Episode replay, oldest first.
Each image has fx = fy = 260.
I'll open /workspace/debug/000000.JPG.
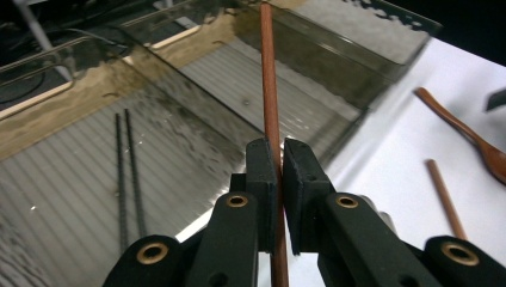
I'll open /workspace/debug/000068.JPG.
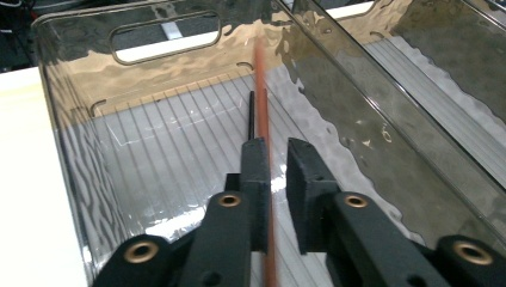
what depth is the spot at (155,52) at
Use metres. Somewhere near 0.202 m.
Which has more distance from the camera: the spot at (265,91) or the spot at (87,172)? Probably the spot at (265,91).
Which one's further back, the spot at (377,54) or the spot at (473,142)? The spot at (377,54) is further away.
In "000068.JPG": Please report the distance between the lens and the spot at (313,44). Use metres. It's about 0.177 m away.
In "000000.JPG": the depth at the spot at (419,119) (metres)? Estimated at 0.343 m.
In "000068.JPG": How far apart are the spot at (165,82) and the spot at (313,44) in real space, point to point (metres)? Best guess: 0.125 m.
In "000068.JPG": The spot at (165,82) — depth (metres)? The camera is 0.221 m from the spot at (165,82).
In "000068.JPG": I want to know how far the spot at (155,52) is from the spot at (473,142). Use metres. About 0.298 m, straight-line.
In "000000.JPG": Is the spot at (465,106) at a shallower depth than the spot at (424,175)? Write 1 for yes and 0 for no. 0
